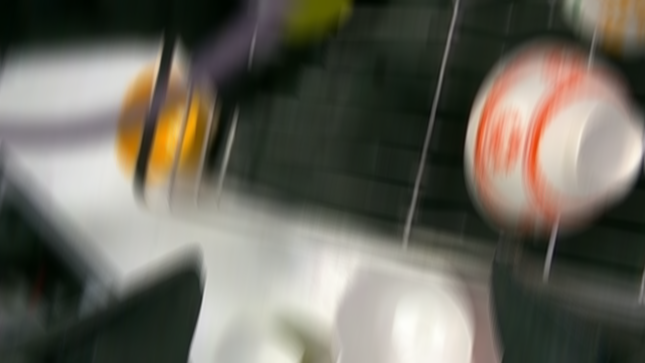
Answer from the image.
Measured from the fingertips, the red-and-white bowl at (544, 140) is 178 millimeters away.
